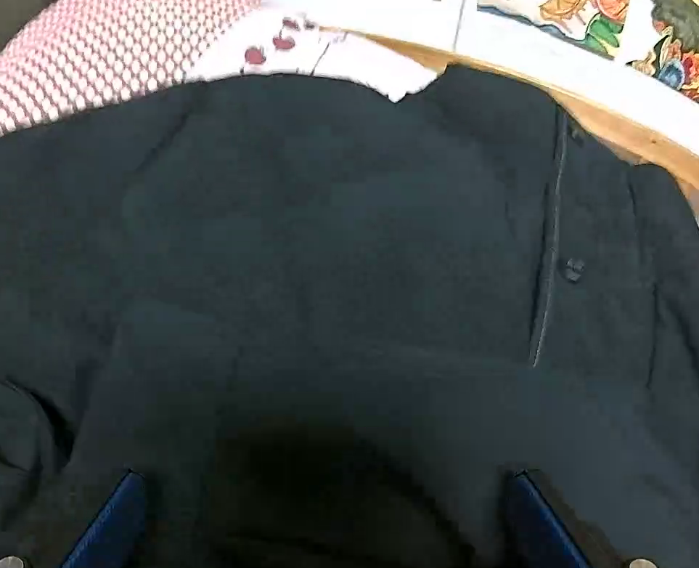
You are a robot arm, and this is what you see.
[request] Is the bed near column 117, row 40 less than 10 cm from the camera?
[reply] Nope.
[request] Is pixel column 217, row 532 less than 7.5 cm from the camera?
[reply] Nope.
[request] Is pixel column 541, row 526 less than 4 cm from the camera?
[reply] Nope.
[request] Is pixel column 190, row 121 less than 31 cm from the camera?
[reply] Yep.
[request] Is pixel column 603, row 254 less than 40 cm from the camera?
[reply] Yep.
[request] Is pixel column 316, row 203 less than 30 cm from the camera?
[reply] Yep.
